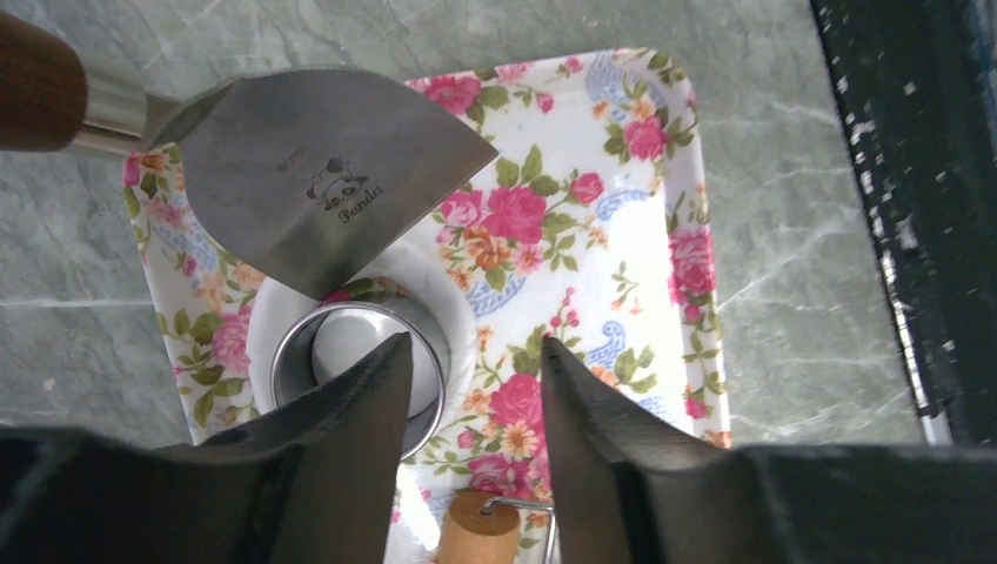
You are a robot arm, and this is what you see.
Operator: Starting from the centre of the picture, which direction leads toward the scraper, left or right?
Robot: Left.
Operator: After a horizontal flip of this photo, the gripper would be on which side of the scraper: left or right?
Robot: Left.
